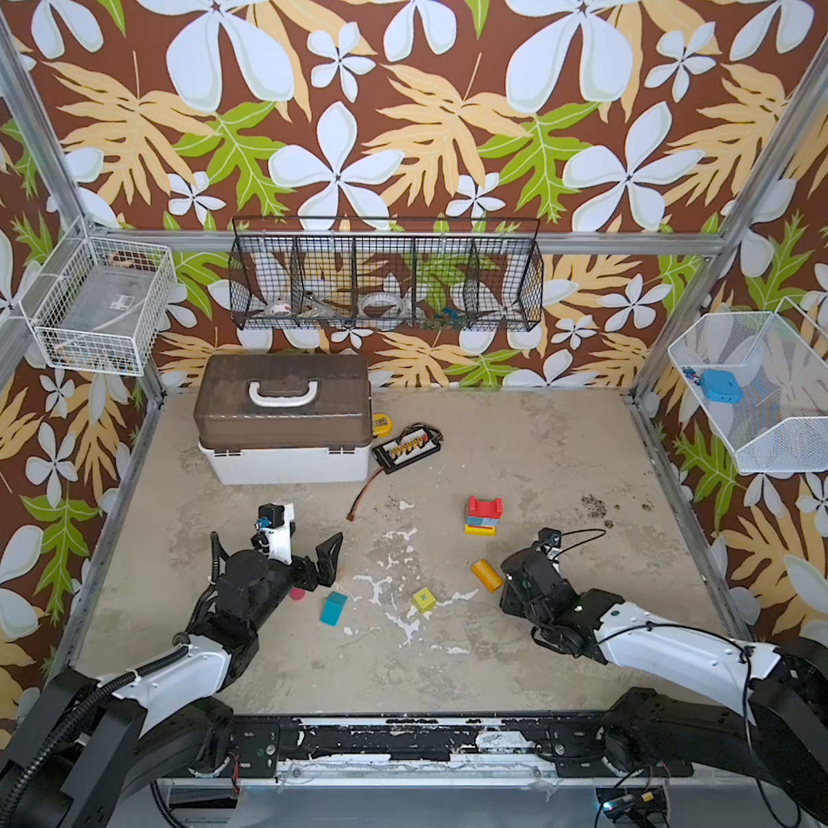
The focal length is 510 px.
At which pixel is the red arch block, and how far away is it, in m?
(476, 507), 0.951 m
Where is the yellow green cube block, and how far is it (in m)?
(424, 599), 0.876 m
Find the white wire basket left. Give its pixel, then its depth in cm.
(100, 303), 87.3 cm
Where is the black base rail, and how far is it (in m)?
(505, 744), 0.764 m
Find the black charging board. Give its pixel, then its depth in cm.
(417, 441), 111.0 cm
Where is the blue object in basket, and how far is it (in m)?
(721, 386), 0.876 m
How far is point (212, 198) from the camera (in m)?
0.905
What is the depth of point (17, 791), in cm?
38.5
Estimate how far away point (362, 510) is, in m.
1.021
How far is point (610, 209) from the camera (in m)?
0.919
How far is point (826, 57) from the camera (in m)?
0.729
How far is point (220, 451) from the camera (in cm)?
94.0
